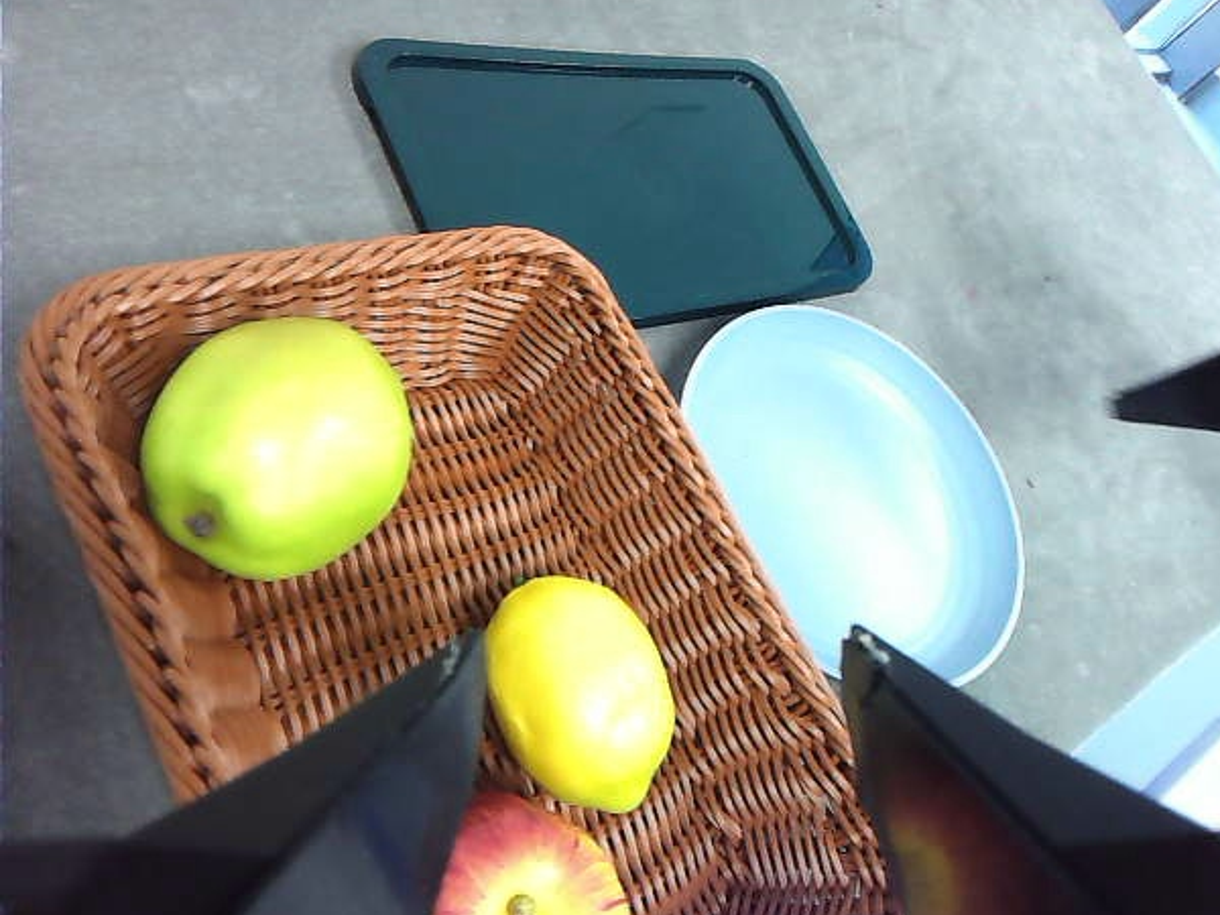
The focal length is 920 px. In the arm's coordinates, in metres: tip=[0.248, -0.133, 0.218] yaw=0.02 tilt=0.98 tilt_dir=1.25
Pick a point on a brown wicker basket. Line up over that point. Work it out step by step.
Brown wicker basket: at (558, 460)
Where the gripper would land: (374, 871)
Gap right in the picture ≈ 0.045 m
Gap up in the picture ≈ 0.152 m
Picture right, in the arm's axes = (cos(yaw), sin(yaw)) = (cos(0.02), sin(0.02)) = (1.000, 0.020)
Picture up, in the arm's axes = (-sin(yaw), cos(yaw)) = (-0.020, 1.000)
Move = gap right × picture right + gap up × picture up = 0.045 × (1.000, 0.020) + 0.152 × (-0.020, 1.000) = (0.042, 0.153) m
New position = tip + move = (0.248, -0.133) + (0.042, 0.153) = (0.290, 0.020) m
Length of the move = √(0.042² + 0.153²) = 0.159 m
Lined up to begin with (within 0.02 m)? 0.159 ≥ 0.02, so no
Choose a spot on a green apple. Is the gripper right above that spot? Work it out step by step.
Green apple: at (277, 432)
Where the gripper would land: (374, 871)
Gap right in the picture ≈ -0.058 m
Gap up in the picture ≈ 0.097 m
Picture right, in the arm's axes = (cos(yaw), sin(yaw)) = (cos(0.02), sin(0.02)) = (1.000, 0.020)
Picture up, in the arm's axes = (-sin(yaw), cos(yaw)) = (-0.020, 1.000)
Move = gap right × picture right + gap up × picture up = -0.058 × (1.000, 0.020) + 0.097 × (-0.020, 1.000) = (-0.060, 0.096) m
New position = tip + move = (0.248, -0.133) + (-0.060, 0.096) = (0.188, -0.037) m
Length of the move = √((-0.060)² + 0.096²) = 0.113 m
Lined up (within 0.02 m)? 0.113 ≥ 0.02, so no
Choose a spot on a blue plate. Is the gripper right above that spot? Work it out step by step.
Blue plate: at (865, 486)
Where the gripper would land: (374, 871)
Gap right in the picture ≈ 0.217 m
Gap up in the picture ≈ 0.194 m
Picture right, in the arm's axes = (cos(yaw), sin(yaw)) = (cos(0.02), sin(0.02)) = (1.000, 0.020)
Picture up, in the arm's axes = (-sin(yaw), cos(yaw)) = (-0.020, 1.000)
Move = gap right × picture right + gap up × picture up = 0.217 × (1.000, 0.020) + 0.194 × (-0.020, 1.000) = (0.213, 0.198) m
New position = tip + move = (0.248, -0.133) + (0.213, 0.198) = (0.461, 0.065) m
Length of the move = √(0.213² + 0.198²) = 0.291 m
Lined up (within 0.02 m)? 0.291 ≥ 0.02, so no
